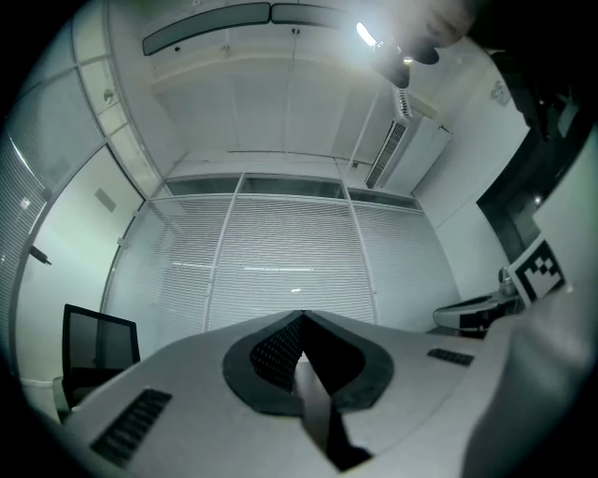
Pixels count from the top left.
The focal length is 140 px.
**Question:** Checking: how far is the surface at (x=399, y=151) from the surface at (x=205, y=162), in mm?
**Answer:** Just about 2611 mm.

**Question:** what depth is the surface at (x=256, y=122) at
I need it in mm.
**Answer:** It's 1565 mm away.

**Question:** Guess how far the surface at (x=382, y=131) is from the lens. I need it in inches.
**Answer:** About 64.4 in.

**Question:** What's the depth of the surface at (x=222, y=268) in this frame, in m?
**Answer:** 1.014 m or so.

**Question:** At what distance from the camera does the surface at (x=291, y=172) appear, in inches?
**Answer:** Approximately 67.5 in.

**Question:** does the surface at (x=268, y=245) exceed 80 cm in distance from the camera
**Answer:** Yes.

